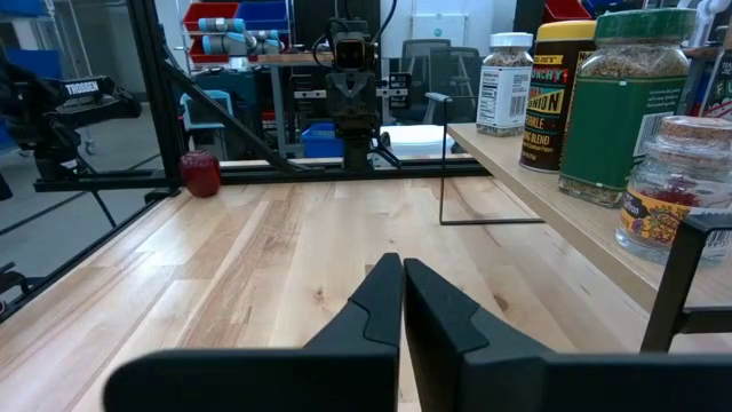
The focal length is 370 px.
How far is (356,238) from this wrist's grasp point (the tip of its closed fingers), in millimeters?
409

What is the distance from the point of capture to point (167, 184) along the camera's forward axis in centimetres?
73.4

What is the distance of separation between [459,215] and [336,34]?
34.1 cm

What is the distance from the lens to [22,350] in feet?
1.077

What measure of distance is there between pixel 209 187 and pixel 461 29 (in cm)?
431.6

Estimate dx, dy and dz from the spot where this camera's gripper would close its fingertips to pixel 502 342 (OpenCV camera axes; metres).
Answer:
(0.011, 0.003, -0.049)

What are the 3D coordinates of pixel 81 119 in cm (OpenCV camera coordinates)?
(-53.3, -16.6, 68.3)

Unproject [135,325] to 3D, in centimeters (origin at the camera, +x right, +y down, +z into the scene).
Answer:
(-22.5, 11.3, 35.6)

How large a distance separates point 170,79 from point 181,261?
38.7cm

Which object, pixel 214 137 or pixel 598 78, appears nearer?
pixel 598 78

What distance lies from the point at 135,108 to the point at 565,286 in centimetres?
78.6

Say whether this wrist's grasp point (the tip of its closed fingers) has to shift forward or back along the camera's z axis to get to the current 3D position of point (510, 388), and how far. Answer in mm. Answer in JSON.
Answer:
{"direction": "back", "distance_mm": 66}

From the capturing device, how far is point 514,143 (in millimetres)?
387

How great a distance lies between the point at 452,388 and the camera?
6.3 cm

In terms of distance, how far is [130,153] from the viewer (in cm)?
387.3

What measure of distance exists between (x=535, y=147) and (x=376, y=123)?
45.4 centimetres

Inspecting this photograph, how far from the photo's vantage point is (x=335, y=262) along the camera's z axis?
1.506 feet

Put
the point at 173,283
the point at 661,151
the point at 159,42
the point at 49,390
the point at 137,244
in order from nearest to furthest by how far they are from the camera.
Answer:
the point at 661,151 → the point at 49,390 → the point at 173,283 → the point at 137,244 → the point at 159,42

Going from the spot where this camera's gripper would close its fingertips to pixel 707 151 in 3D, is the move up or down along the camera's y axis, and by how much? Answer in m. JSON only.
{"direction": "up", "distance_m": 0.041}

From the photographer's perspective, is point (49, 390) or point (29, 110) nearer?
point (49, 390)

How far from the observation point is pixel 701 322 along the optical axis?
0.447ft

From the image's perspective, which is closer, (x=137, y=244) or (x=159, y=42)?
(x=137, y=244)

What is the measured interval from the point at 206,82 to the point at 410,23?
8.670ft

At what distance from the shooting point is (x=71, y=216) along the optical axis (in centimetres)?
250.6

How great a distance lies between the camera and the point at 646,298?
0.496ft

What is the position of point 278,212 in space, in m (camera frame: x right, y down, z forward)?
(-0.147, 0.006, 0.611)

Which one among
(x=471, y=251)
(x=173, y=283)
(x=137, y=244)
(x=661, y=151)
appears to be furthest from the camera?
(x=137, y=244)
